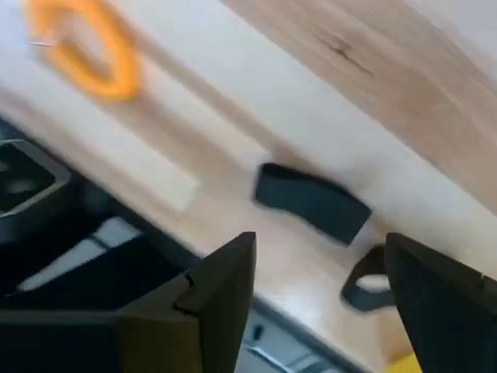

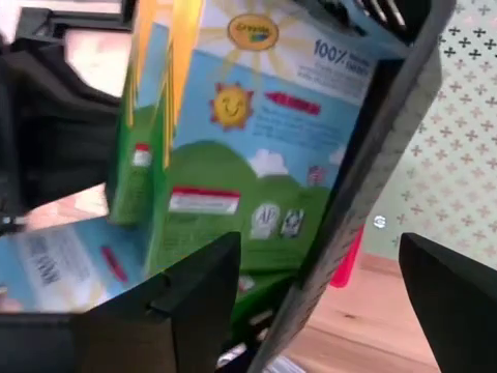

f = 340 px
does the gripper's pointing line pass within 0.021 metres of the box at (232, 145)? No
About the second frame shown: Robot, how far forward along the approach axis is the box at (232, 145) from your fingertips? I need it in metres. That'd be 0.009 metres.
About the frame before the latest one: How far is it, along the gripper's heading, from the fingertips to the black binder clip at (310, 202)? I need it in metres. 0.051 metres more.
